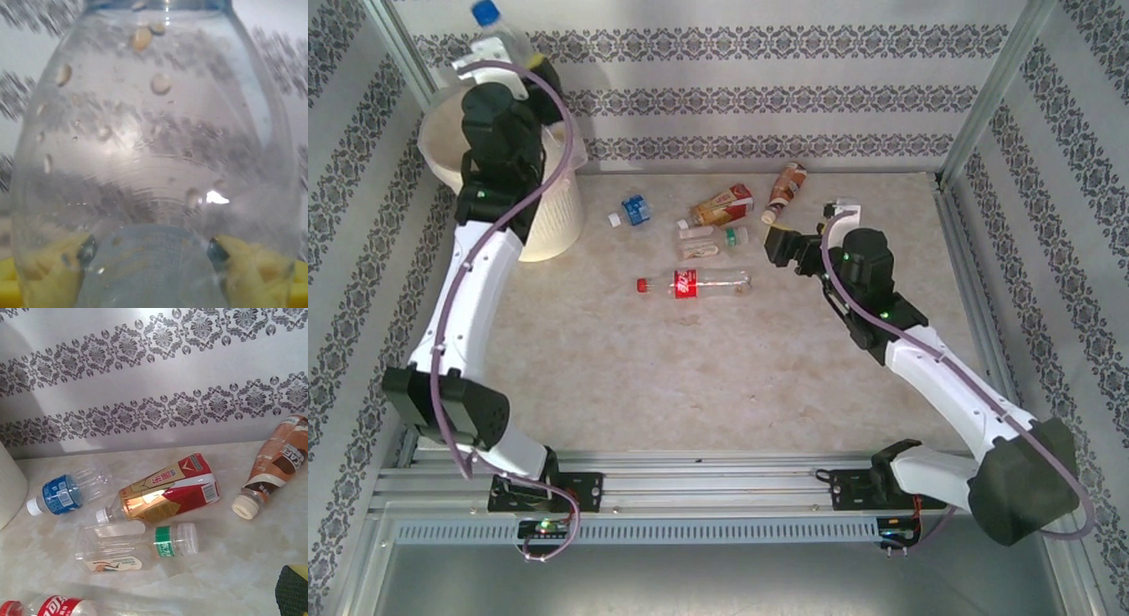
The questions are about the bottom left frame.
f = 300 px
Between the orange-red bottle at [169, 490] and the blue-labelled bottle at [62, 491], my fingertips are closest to the orange-red bottle.
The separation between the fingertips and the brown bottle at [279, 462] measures fourteen inches.
